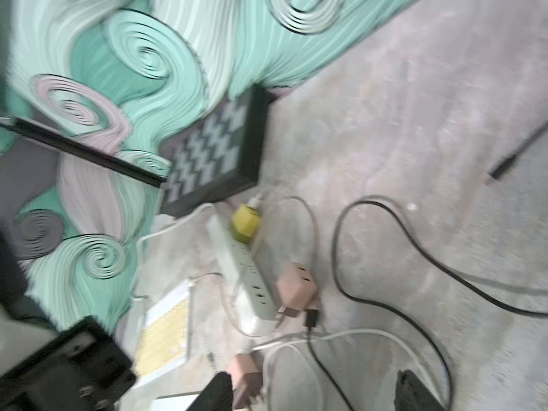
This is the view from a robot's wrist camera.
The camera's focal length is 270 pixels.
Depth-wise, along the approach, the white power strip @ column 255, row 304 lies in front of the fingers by 7.3 inches.
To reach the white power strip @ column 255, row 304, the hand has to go left.
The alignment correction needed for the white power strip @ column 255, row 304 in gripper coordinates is 2.6 inches to the left and 4.9 inches down.
